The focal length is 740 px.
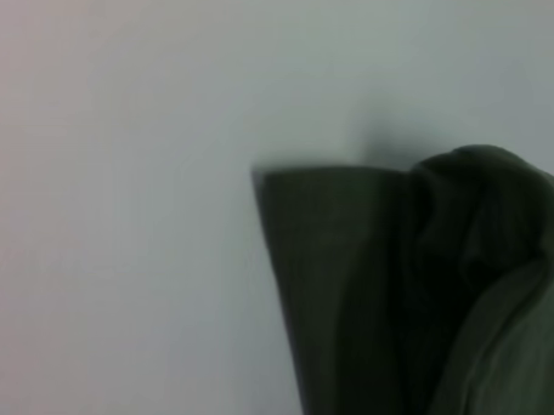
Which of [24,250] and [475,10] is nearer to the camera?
[24,250]

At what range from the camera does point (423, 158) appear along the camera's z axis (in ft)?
0.713

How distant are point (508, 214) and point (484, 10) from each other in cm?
10.5

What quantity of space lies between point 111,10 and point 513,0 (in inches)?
6.94

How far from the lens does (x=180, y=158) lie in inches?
6.06

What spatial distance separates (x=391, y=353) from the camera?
182mm

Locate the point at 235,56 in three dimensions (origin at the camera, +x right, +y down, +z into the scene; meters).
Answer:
(-0.009, -0.034, 0.169)

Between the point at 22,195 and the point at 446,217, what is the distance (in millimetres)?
102

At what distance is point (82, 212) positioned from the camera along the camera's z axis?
0.448 feet

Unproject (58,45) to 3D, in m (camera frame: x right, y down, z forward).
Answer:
(-0.039, -0.029, 0.138)

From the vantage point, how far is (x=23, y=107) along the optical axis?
0.432ft

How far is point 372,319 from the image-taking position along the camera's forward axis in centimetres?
18.0

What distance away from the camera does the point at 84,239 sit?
136 mm

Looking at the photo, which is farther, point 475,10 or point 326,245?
point 475,10

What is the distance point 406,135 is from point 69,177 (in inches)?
4.25

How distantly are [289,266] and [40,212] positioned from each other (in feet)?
0.196

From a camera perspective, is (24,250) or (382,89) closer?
(24,250)

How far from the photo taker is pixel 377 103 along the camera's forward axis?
204 millimetres

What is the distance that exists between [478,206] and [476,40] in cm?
8.9

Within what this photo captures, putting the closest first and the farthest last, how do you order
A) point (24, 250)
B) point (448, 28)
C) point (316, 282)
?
point (24, 250)
point (316, 282)
point (448, 28)

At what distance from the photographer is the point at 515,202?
177mm

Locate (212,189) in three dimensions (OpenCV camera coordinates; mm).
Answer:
(-14, -4, 159)

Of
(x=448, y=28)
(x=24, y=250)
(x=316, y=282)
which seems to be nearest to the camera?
(x=24, y=250)
